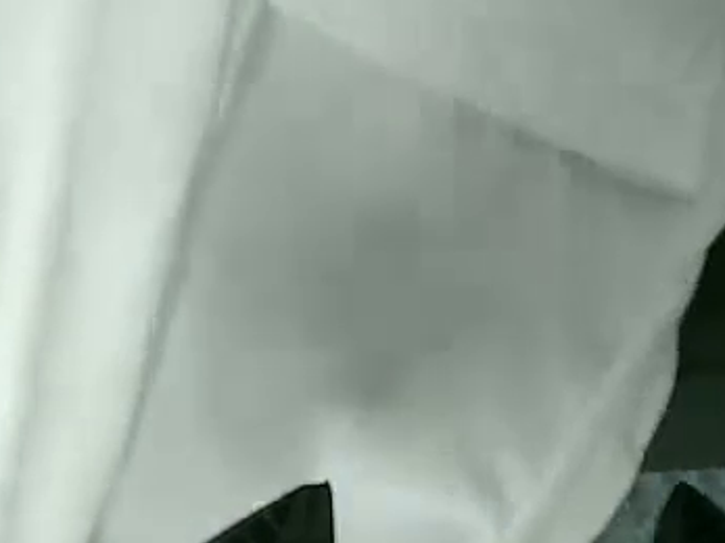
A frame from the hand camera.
what depth is the white shirt at pixel (x=408, y=268) at
6 inches.
what depth is pixel (x=63, y=326) at
7 inches.
what depth is pixel (x=546, y=155) at
6 inches.
what depth is pixel (x=527, y=521) at
5 inches.
what depth is pixel (x=90, y=533) at
6 inches.
